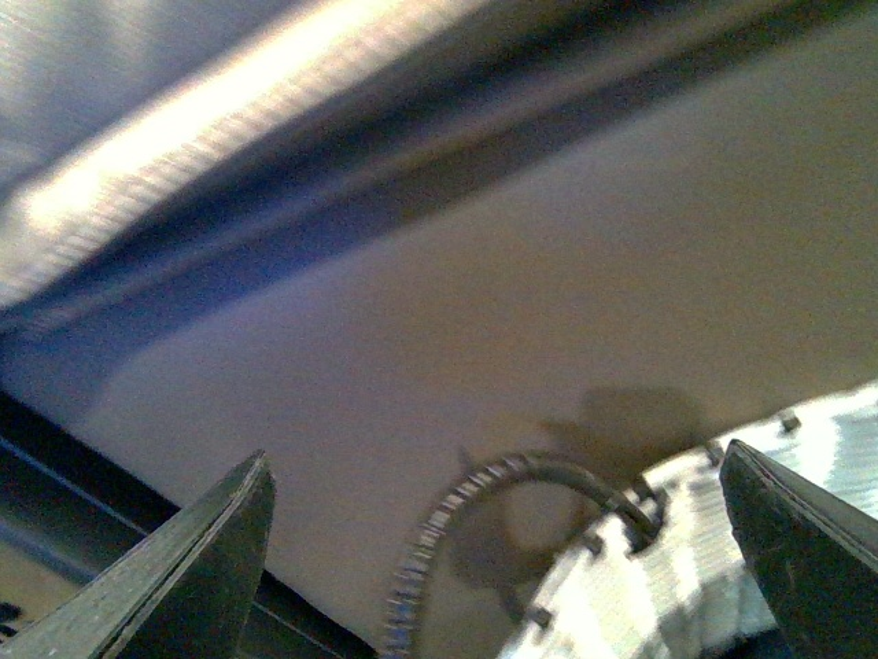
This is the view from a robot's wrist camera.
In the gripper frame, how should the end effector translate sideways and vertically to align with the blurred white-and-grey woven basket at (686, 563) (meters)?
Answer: right 0.119 meters / down 0.171 meters
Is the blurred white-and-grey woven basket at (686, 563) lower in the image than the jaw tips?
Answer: yes
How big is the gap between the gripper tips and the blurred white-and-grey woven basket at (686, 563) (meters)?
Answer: 0.234 meters
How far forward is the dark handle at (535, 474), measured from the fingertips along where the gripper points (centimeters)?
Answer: 7.8 centimeters
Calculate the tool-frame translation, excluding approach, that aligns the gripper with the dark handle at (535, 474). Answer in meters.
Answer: right 0.028 meters / down 0.080 meters
